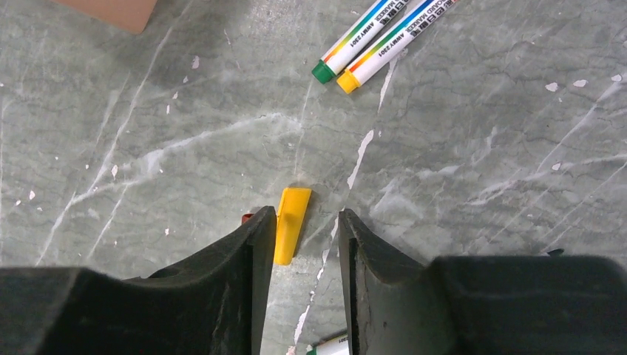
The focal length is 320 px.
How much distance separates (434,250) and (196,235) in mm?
130

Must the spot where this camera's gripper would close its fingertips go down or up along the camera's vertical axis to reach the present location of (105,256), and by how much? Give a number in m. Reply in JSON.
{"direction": "down", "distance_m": 0.032}

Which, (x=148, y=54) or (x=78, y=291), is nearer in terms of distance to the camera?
(x=78, y=291)

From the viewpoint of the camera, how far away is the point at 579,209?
143mm

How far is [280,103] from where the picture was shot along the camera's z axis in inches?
6.53

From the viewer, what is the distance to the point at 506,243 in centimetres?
15.1

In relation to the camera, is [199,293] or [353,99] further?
[353,99]

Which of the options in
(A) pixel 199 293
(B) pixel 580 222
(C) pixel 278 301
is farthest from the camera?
(C) pixel 278 301

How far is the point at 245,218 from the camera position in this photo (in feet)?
0.545

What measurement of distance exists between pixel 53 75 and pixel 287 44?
0.149m

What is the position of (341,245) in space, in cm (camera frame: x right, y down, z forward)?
(1.0, 3.0, 13.7)

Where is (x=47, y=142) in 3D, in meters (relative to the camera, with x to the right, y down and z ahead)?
(-0.171, -0.021, 0.199)

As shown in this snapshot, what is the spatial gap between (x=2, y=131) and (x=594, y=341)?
0.293 meters

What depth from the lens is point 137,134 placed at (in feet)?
0.608

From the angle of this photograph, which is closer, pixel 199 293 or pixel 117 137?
pixel 199 293

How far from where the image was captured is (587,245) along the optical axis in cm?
14.4

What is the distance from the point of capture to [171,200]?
185mm

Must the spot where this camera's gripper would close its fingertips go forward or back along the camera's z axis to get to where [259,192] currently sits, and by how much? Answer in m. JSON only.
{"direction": "forward", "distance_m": 0.024}

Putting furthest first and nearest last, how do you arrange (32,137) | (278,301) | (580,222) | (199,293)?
(32,137)
(278,301)
(580,222)
(199,293)

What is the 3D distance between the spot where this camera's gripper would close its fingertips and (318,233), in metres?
0.024

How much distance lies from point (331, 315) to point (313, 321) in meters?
0.011

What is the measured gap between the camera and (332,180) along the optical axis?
0.165 metres

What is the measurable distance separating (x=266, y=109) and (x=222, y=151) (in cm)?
3.4

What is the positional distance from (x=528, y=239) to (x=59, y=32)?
28.0 cm

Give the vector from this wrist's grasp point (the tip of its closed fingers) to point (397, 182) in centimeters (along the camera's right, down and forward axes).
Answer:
(4.4, -1.6, 0.9)

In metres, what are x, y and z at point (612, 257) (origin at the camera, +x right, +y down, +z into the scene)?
(0.131, 0.036, 0.142)

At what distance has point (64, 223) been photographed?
0.204 meters
